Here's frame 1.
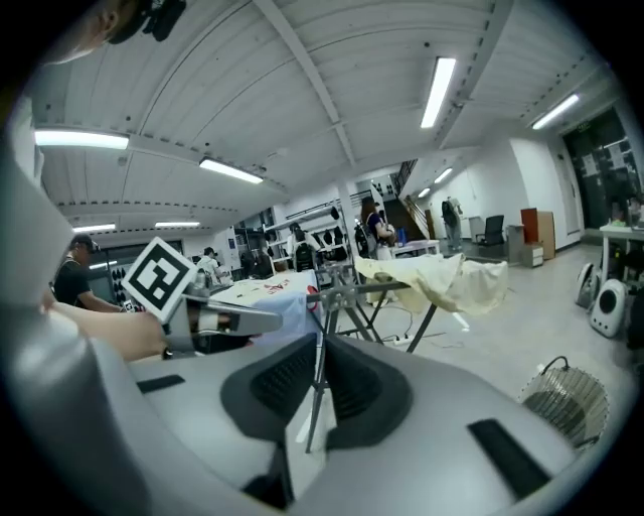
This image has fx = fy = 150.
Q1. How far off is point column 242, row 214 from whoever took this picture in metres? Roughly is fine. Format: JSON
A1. {"result_m": 4.5}

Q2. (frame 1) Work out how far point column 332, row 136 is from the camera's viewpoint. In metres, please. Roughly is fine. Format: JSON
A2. {"result_m": 2.2}

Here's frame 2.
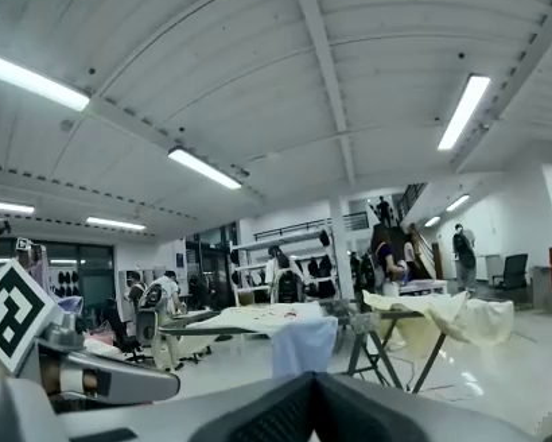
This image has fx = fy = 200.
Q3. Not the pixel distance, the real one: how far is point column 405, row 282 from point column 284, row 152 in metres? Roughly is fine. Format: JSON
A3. {"result_m": 2.6}

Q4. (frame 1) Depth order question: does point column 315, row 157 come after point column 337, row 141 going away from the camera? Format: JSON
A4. {"result": true}

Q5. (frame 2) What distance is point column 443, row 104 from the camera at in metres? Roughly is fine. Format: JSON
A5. {"result_m": 1.9}

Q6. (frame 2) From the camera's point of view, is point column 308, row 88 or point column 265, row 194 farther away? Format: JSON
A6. {"result": "point column 265, row 194"}

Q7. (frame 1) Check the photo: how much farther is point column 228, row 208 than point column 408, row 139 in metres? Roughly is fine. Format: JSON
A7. {"result_m": 1.6}

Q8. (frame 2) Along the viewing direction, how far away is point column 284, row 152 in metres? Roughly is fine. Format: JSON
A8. {"result_m": 3.1}

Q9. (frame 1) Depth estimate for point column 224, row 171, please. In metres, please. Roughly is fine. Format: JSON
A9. {"result_m": 1.9}

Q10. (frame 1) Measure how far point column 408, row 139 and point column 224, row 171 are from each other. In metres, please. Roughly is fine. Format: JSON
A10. {"result_m": 3.5}

